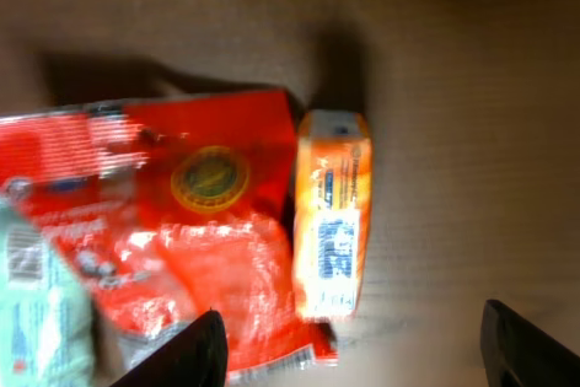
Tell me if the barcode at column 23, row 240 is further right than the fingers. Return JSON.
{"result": false}
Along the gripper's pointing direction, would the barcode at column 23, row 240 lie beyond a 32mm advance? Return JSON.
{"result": true}
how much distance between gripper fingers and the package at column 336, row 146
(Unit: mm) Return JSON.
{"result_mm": 65}
